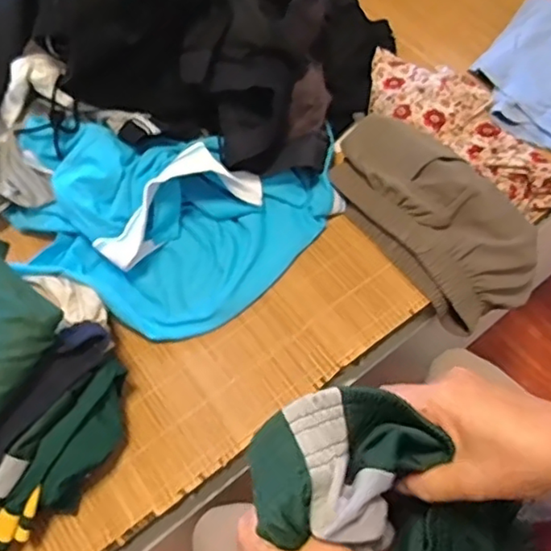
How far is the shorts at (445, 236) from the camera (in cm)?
83.2
